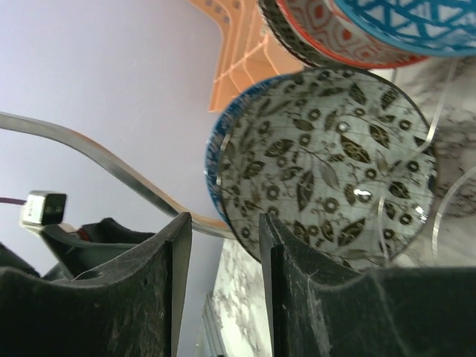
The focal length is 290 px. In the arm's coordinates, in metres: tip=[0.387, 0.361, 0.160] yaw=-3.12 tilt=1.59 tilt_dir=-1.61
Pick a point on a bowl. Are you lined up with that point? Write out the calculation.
Bowl: at (427, 27)
Going straight down, the gripper lands at: (377, 243)
Error right in the image: about 0.096 m
Error up in the image: about 0.066 m
Image right, in the arm's axes = (cos(yaw), sin(yaw)) = (cos(-3.12), sin(-3.12)) = (-1.000, -0.022)
Image up, in the arm's axes = (-sin(yaw), cos(yaw)) = (0.022, -1.000)
Move = error right * image right + error up * image up = 0.096 * (-1.000, -0.022) + 0.066 * (0.022, -1.000) = (-0.095, -0.068) m
New position = tip + move = (0.387, 0.361) + (-0.095, -0.068) = (0.292, 0.293) m
Length of the move = sqrt((-0.095)^2 + (-0.068)^2) = 0.117 m
Lined up (within 0.02 m)? 0.117 >= 0.02, so no
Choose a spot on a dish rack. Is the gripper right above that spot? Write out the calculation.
Dish rack: at (251, 57)
Going straight down, the gripper lands at: (377, 243)
Error right in the image: about -0.035 m
Error up in the image: about 0.282 m
Image right, in the arm's axes = (cos(yaw), sin(yaw)) = (cos(-3.12), sin(-3.12)) = (-1.000, -0.022)
Image up, in the arm's axes = (-sin(yaw), cos(yaw)) = (0.022, -1.000)
Move = error right * image right + error up * image up = -0.035 * (-1.000, -0.022) + 0.282 * (0.022, -1.000) = (0.041, -0.281) m
New position = tip + move = (0.387, 0.361) + (0.041, -0.281) = (0.428, 0.080) m
Length of the move = sqrt(0.041^2 + (-0.281)^2) = 0.284 m
Lined up (within 0.02 m)? 0.284 >= 0.02, so no
